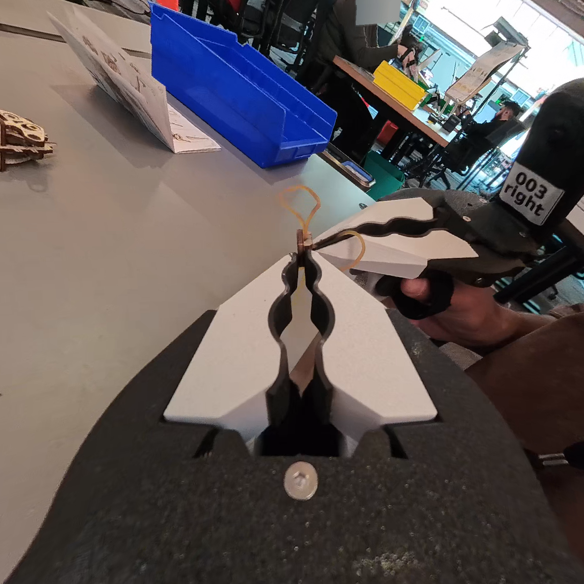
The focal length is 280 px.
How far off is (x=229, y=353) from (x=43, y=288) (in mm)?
208

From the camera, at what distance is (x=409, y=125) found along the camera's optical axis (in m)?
1.473

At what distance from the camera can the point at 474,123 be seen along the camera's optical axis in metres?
3.147

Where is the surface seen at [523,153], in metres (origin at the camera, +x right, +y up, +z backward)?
(0.154, 0.092, -0.177)

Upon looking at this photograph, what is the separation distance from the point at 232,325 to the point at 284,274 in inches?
1.40

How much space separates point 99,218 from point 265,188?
242 mm

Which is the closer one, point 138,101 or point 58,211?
point 58,211

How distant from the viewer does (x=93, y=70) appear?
36.6cm

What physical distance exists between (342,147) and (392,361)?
2.361 m

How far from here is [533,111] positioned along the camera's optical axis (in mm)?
3973

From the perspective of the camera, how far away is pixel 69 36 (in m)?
0.332

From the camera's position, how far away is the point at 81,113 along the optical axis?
356mm

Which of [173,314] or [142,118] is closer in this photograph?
[173,314]

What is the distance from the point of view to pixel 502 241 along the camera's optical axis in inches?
6.92

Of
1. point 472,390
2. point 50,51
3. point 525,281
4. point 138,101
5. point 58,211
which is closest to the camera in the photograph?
point 472,390

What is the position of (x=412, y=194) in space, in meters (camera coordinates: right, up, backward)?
(0.089, 0.072, -0.202)

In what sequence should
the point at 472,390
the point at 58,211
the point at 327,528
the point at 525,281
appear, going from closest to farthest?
the point at 327,528 → the point at 472,390 → the point at 58,211 → the point at 525,281

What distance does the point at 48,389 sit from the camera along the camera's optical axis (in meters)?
0.178

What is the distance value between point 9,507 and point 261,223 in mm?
324

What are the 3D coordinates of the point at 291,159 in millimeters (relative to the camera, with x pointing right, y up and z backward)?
(1, 246, -516)

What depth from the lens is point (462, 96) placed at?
1971 mm

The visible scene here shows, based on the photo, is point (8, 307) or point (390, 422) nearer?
point (390, 422)

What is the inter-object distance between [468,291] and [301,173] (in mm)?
425
